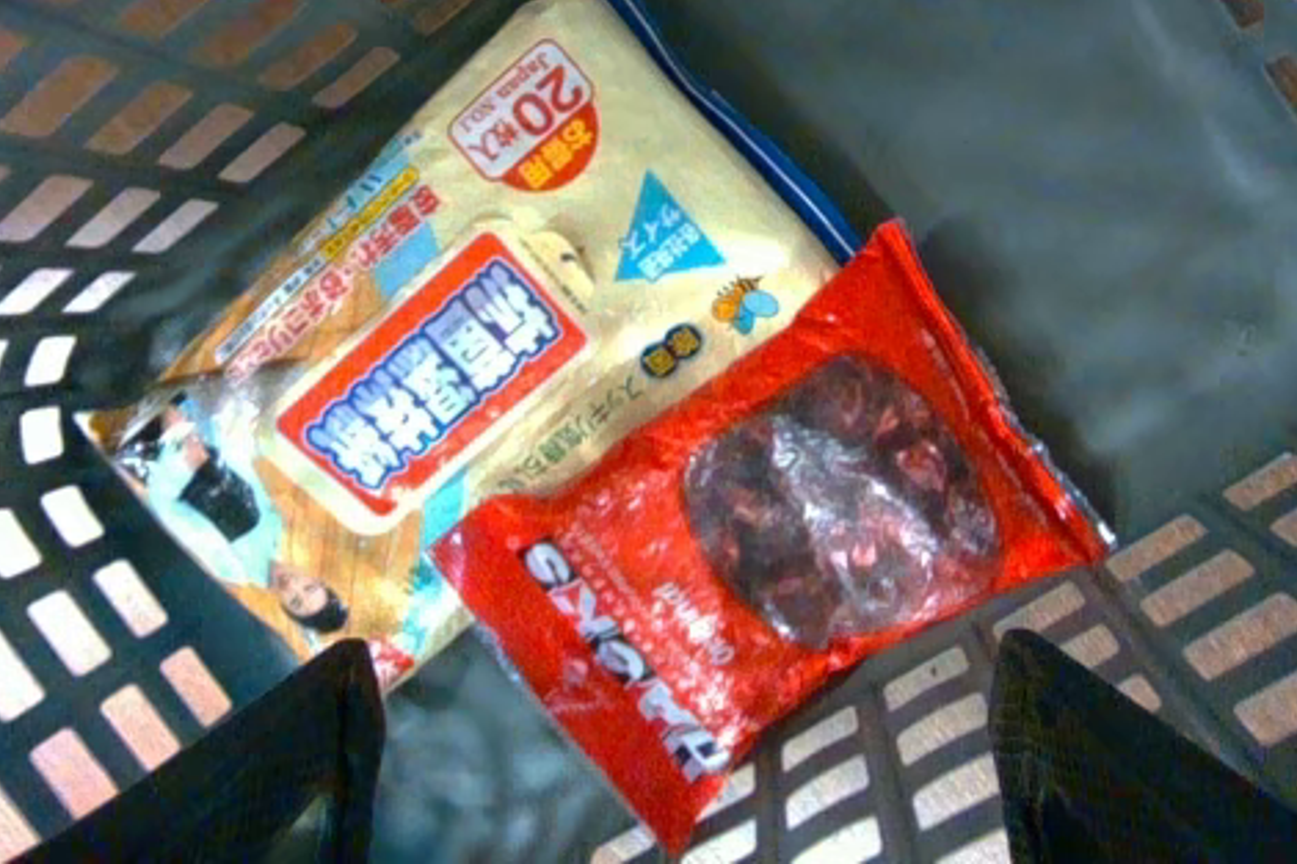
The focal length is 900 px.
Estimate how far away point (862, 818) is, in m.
0.22
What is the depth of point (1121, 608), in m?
0.23
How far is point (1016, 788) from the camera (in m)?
0.09
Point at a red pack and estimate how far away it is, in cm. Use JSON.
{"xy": [834, 501], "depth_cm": 24.8}
